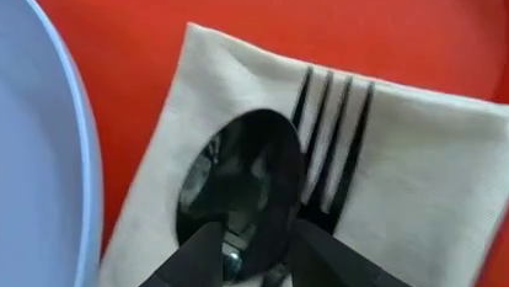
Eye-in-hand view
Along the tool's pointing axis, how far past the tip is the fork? About 2.4 centimetres.
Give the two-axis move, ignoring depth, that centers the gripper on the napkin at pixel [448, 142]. Right: 5.9 centimetres; up: 2.1 centimetres.
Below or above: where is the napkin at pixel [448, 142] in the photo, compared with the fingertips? Above.
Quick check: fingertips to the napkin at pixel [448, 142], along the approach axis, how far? About 2.0 centimetres.
